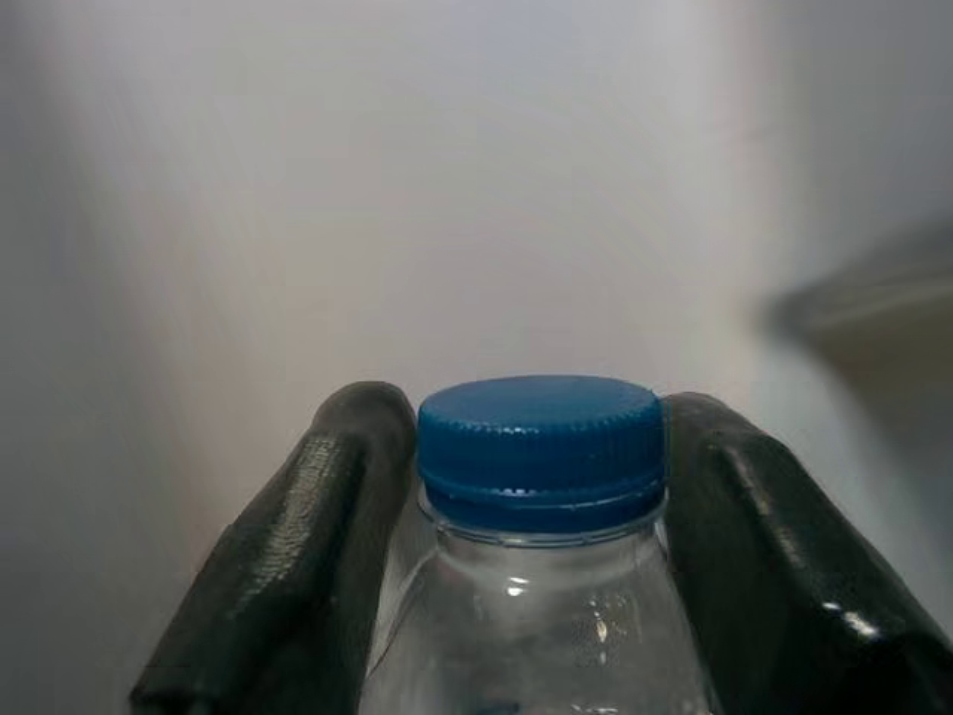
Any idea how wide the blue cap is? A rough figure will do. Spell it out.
Three centimetres

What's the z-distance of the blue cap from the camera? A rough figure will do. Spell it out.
Seven centimetres

